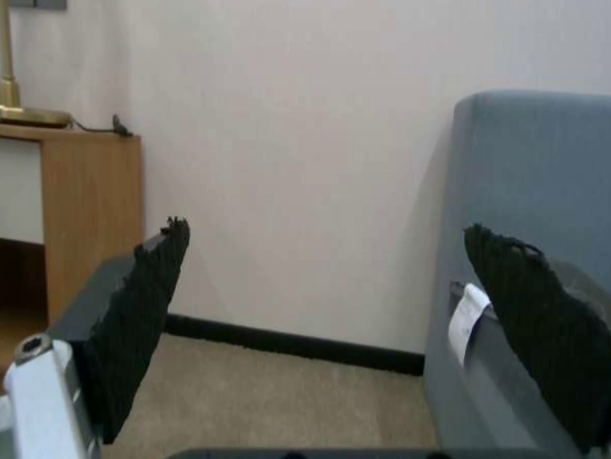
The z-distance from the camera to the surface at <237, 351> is 0.952 meters.
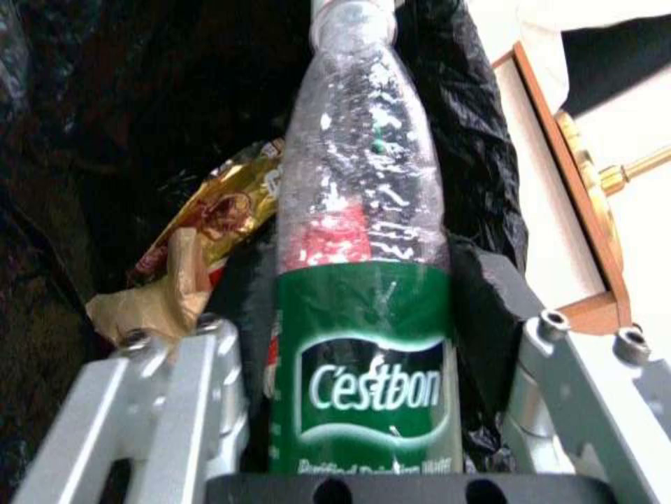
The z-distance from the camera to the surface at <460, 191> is 0.221 meters.
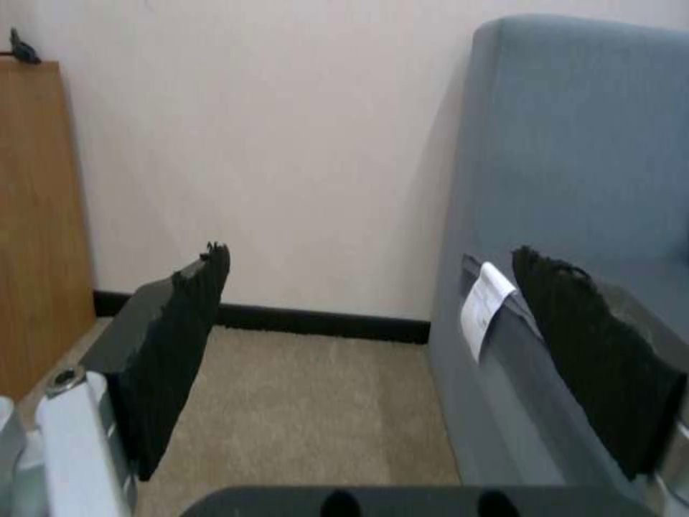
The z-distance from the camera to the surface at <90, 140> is 0.761 meters.
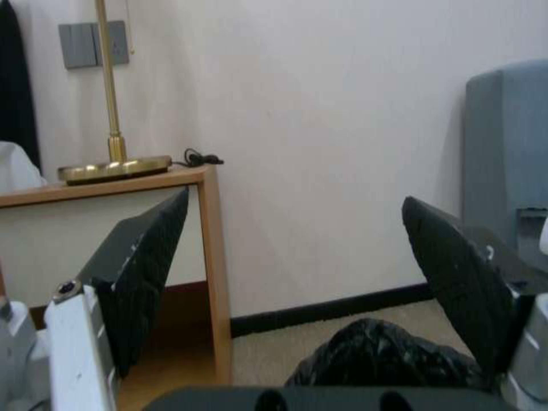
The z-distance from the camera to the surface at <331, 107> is 0.887 meters.
